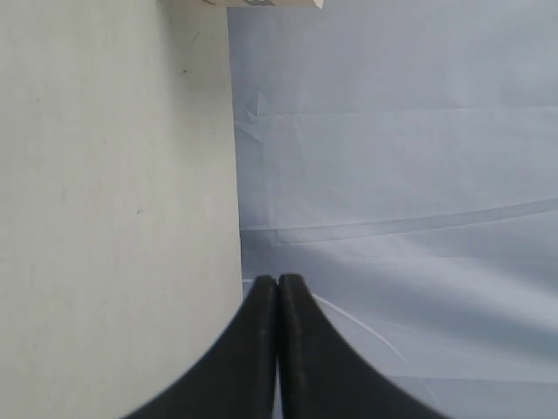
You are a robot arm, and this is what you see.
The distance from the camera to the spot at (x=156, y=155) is 43.4 centimeters.
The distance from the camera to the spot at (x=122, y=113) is 37.1 centimeters.
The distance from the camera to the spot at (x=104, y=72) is 34.5 centimeters.
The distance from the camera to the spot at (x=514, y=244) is 75.5 centimeters.
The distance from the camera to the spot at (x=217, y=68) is 61.2 centimeters.
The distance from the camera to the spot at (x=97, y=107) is 33.7 centimeters.
